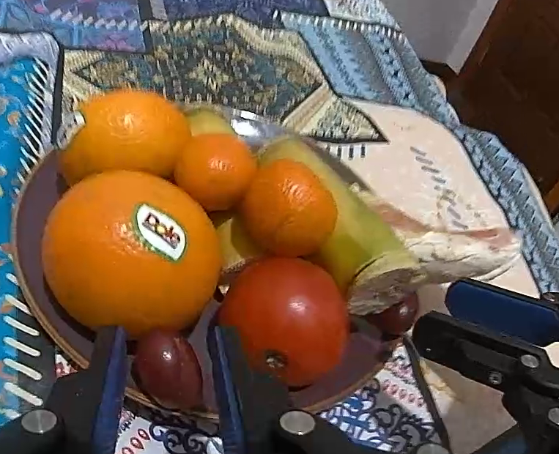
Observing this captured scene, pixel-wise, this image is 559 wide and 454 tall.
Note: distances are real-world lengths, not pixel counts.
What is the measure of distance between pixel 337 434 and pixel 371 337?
12.2 centimetres

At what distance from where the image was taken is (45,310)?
0.148m

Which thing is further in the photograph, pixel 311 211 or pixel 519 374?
pixel 311 211

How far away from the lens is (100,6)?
35.4 centimetres

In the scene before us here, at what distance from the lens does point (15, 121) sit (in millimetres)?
211

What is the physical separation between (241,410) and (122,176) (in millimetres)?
100

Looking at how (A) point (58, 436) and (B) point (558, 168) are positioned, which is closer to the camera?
(A) point (58, 436)

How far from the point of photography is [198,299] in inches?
6.02

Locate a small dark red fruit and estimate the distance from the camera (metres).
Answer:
(169, 370), 0.135 metres

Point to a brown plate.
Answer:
[33,249]

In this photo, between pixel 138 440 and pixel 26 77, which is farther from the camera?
pixel 26 77

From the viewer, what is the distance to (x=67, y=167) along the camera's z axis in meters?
0.177

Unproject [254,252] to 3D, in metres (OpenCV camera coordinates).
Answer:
(-0.010, 0.010, 0.175)

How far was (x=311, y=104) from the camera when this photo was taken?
0.350 metres

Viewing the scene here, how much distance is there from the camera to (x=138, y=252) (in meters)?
0.134

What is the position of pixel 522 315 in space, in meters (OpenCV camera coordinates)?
(0.105, 0.036, 0.168)

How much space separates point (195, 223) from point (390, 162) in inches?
8.09

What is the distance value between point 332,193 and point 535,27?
2.047 metres

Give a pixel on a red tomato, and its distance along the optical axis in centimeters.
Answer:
(282, 318), 15.1 centimeters

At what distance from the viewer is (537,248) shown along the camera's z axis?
1.127 feet
